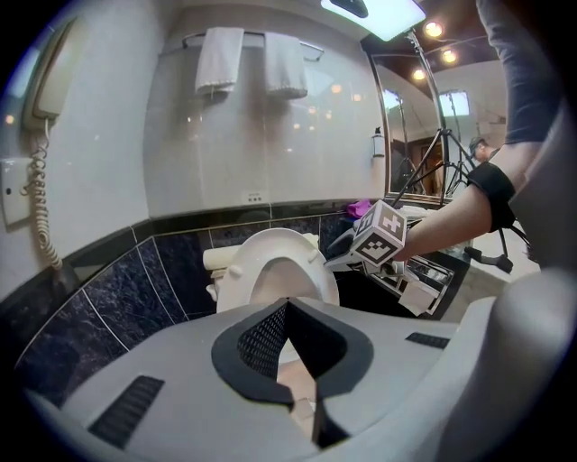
Prompt: Which of point <286, 137> and point <393, 140> is at the greater distance from the camera?
Response: point <393, 140>

Prompt: how far point <301, 176> from point <286, 137>
Give it in cm. Just the number.
Response: 16.2

Prompt: In this photo, does point <246, 213> lie less than 30 centimetres from the point the shot was taken from? Return a boolean.
Response: False

Prompt: how far is it point <268, 137> to point <399, 291>
Give it in cm. Just the number.
Response: 73.2

